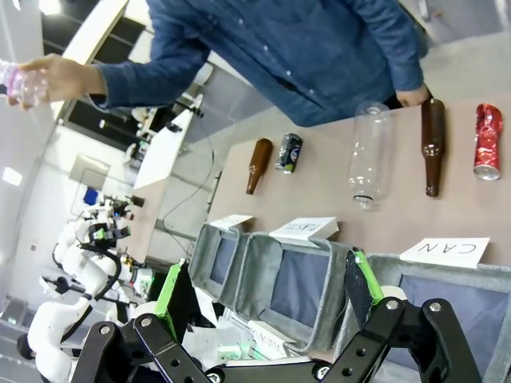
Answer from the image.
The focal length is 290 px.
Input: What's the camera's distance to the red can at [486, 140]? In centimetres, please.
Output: 37.0 centimetres
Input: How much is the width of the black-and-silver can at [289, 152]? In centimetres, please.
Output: 5.6 centimetres
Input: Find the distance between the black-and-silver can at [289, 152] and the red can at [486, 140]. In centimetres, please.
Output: 54.3 centimetres
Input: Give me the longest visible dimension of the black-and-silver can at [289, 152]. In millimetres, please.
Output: 115 millimetres
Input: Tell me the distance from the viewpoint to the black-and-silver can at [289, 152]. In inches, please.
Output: 32.6 inches
